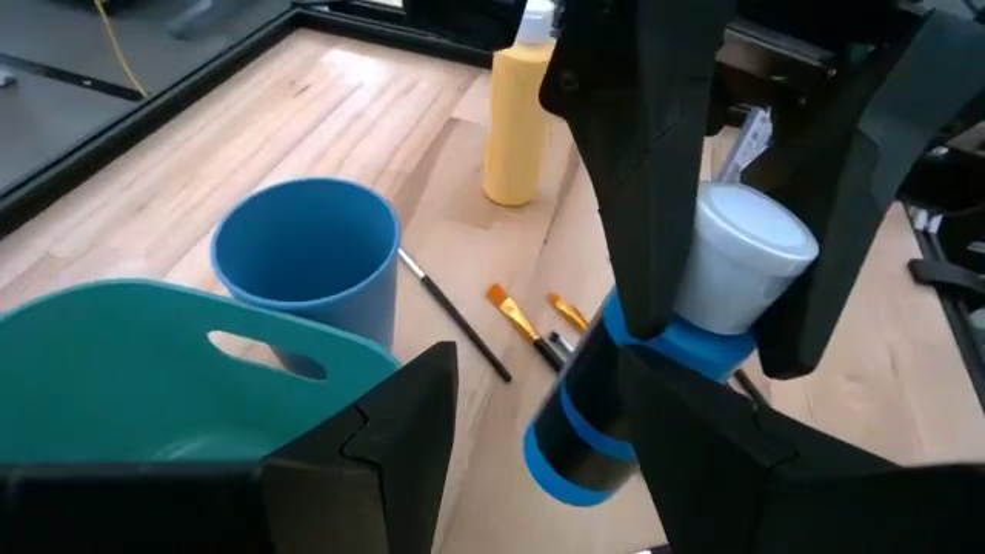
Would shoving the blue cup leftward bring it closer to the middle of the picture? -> No
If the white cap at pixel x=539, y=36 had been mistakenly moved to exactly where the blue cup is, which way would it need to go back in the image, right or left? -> Right
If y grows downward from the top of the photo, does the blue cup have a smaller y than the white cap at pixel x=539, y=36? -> No
